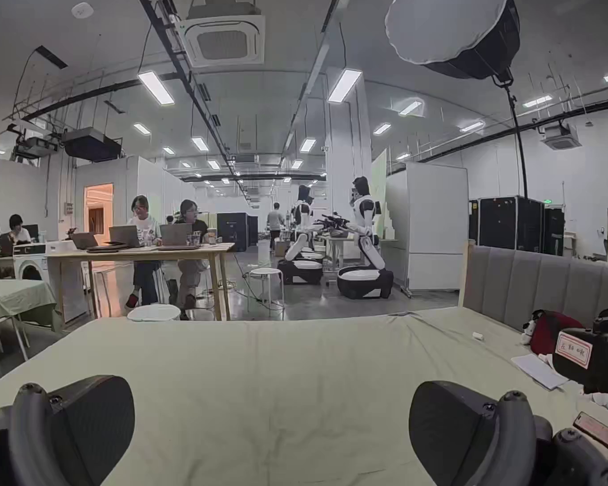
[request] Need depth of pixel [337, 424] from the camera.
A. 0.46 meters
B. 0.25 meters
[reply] A
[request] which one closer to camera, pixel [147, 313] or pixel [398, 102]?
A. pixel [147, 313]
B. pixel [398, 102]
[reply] A
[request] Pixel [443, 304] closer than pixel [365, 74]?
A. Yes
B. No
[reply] A
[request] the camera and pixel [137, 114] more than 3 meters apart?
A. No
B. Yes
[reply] B
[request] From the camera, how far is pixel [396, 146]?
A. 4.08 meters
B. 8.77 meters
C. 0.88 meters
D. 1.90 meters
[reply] B
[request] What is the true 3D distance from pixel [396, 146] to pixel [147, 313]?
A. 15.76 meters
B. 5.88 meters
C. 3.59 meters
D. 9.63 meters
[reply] D
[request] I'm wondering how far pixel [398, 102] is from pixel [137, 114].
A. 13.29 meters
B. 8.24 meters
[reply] B
